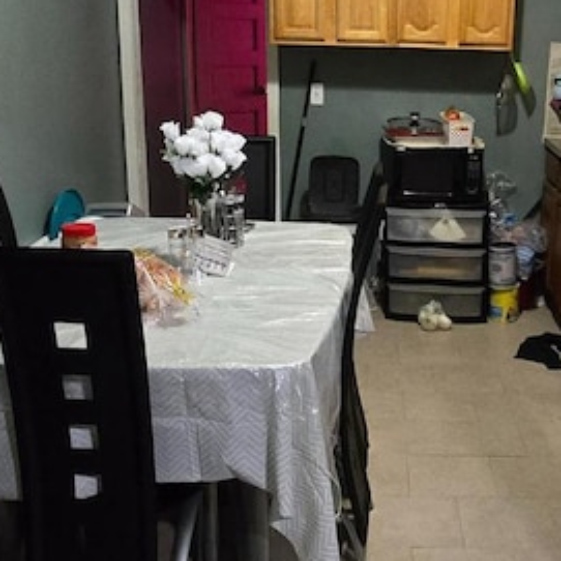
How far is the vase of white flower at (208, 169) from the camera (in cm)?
239.5
